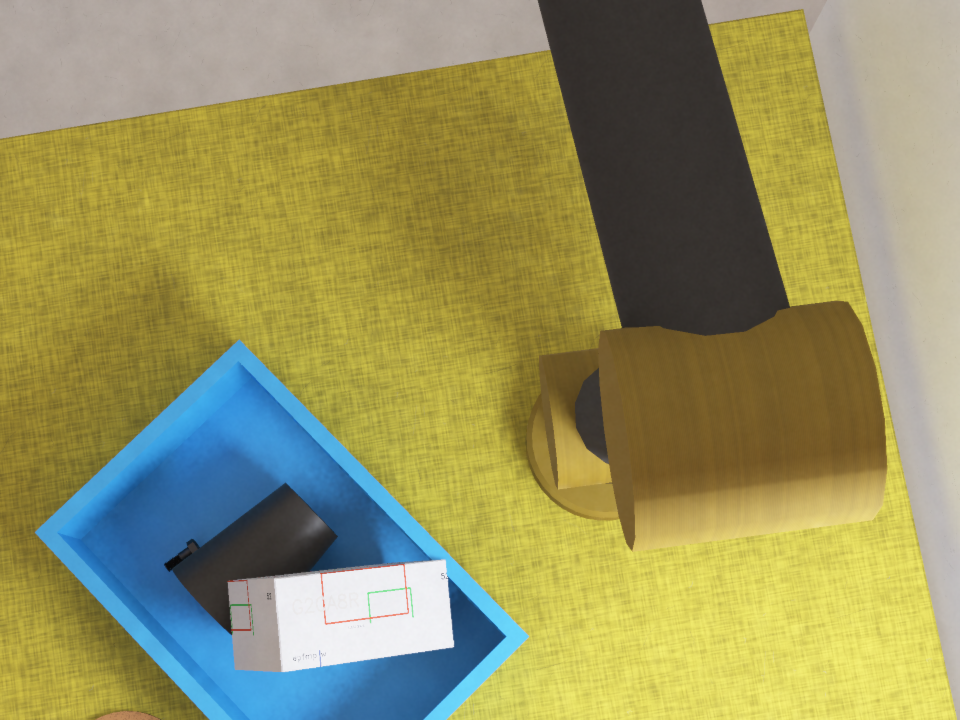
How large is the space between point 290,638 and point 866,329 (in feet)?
1.670

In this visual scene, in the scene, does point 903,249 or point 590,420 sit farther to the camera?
point 903,249

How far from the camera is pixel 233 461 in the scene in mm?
1260

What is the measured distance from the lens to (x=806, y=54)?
4.335ft

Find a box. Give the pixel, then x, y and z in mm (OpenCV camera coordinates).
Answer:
[339, 615], at (-96, 174, 1123)

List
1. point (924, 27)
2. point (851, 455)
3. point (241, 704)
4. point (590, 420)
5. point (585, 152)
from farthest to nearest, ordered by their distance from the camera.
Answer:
point (241, 704)
point (924, 27)
point (590, 420)
point (585, 152)
point (851, 455)

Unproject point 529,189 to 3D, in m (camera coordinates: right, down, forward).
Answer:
(0.039, -0.135, 1.301)

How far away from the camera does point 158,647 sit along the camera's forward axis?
1.164 m

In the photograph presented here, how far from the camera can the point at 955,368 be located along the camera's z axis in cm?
117.8

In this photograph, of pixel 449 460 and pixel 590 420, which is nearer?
pixel 590 420

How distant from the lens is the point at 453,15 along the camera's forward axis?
82.42 inches

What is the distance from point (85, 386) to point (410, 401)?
0.824ft

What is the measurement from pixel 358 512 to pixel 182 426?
148 mm

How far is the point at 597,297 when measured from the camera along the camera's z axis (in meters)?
1.286

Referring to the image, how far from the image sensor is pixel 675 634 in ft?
4.069

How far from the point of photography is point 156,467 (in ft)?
4.128

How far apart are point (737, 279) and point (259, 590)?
562 millimetres

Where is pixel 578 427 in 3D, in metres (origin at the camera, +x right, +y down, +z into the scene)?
(0.062, 0.043, 1.039)
